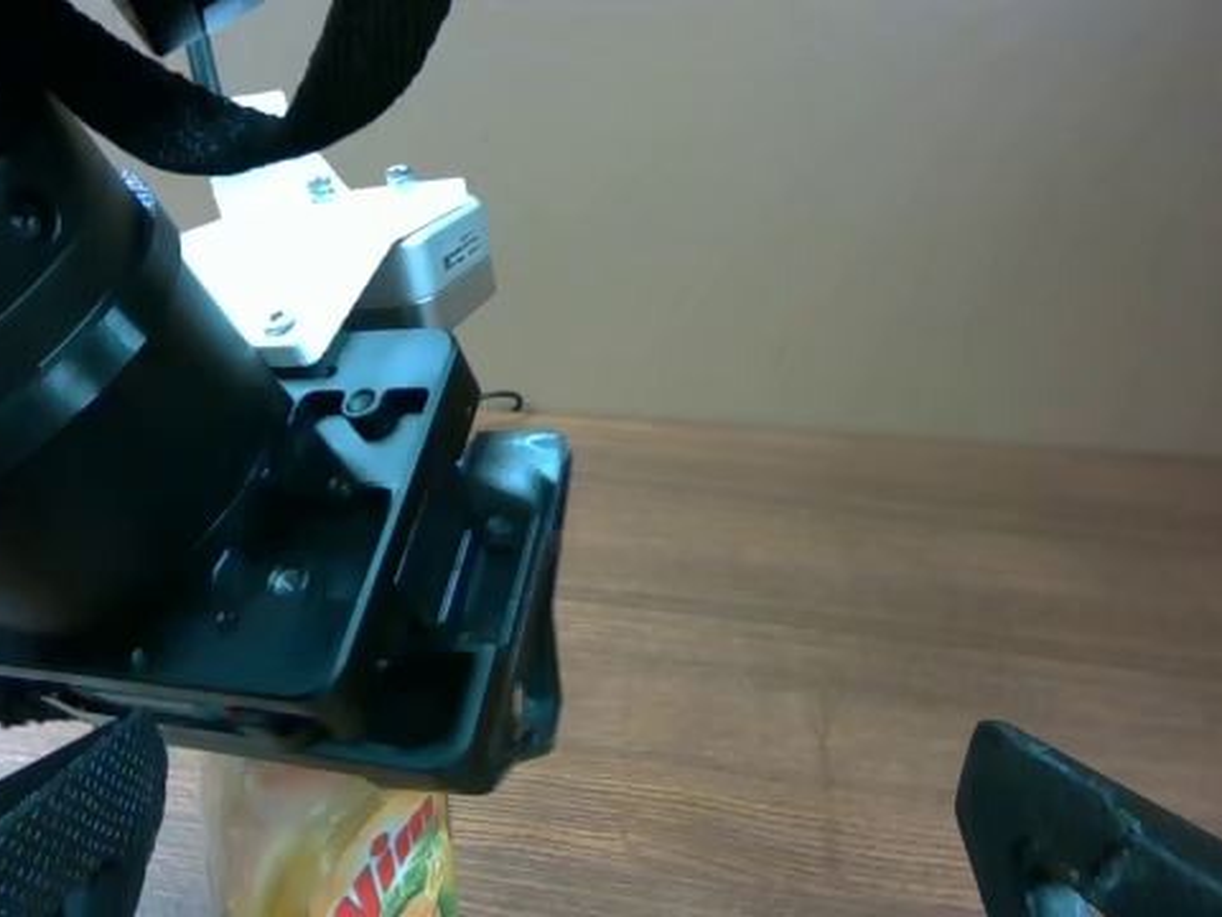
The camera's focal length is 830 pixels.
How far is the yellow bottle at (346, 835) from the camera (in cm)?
17.8
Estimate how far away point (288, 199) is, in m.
0.170
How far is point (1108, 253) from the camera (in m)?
0.525
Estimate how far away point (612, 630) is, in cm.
40.6
